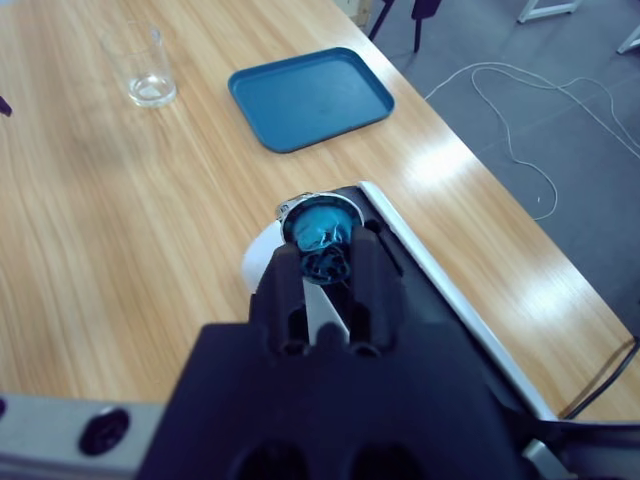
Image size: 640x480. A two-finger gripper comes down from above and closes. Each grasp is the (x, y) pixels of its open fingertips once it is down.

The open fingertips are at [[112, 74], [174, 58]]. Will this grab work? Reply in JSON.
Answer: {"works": true}

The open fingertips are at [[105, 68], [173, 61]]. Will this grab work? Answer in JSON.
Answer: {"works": true}

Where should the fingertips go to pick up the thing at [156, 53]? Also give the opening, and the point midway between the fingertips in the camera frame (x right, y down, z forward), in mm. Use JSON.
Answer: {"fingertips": [[108, 72], [170, 55]], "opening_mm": 90, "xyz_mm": [-274, -277, 427]}

